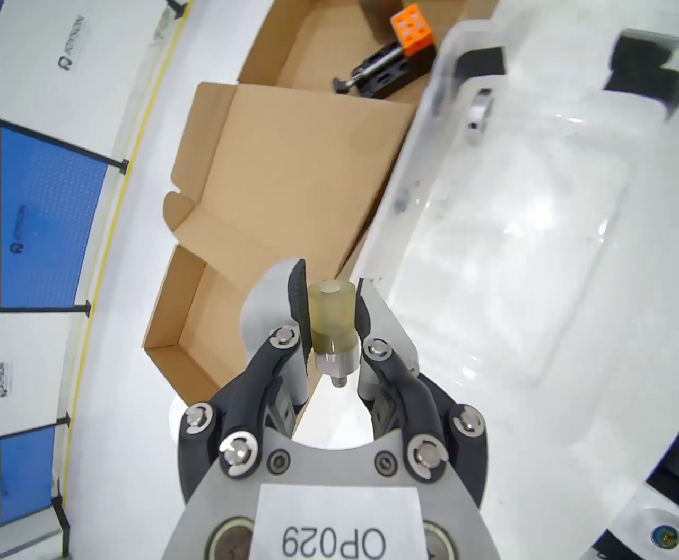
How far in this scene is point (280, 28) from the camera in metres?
0.394

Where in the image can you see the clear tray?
[510,238]

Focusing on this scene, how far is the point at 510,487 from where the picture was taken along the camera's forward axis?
240 mm

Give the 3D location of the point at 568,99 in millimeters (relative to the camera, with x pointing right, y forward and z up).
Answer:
(247, 236, 193)

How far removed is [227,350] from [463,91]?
0.487m

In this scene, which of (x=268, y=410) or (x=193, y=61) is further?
(x=193, y=61)

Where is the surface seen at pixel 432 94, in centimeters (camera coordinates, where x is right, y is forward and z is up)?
(9.2, 21.7, 17.0)

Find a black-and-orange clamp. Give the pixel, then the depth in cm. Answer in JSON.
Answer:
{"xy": [393, 58], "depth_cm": 31.1}

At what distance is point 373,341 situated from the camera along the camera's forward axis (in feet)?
0.305

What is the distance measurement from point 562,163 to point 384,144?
0.589 ft

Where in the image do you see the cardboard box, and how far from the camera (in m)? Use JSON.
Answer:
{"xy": [298, 175], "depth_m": 0.325}

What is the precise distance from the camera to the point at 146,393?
1763 mm

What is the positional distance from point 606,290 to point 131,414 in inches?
102.18

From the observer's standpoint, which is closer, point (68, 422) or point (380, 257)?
point (380, 257)

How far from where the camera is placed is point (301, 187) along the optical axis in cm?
32.2

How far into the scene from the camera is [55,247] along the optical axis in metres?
1.993

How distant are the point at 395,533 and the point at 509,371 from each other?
267mm

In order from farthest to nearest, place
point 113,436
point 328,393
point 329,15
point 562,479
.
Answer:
point 113,436
point 329,15
point 328,393
point 562,479

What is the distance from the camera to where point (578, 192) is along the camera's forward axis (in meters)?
0.231

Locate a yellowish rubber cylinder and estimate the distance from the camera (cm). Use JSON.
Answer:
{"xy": [330, 318], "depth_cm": 12.0}

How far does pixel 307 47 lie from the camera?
1.333 ft
